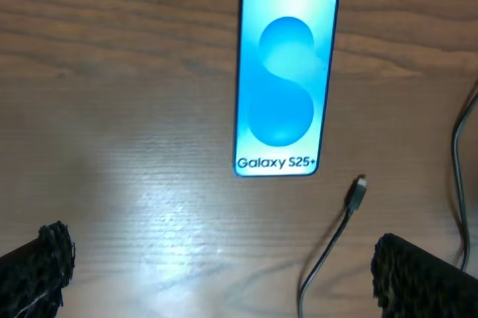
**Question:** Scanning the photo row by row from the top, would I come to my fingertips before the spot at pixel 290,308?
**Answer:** yes

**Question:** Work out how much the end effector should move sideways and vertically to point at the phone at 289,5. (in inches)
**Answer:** 2.0 to the right, 2.3 up

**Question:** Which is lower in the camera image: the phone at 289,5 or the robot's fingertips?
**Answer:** the robot's fingertips

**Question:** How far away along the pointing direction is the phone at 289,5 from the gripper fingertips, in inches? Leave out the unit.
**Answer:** 7.3

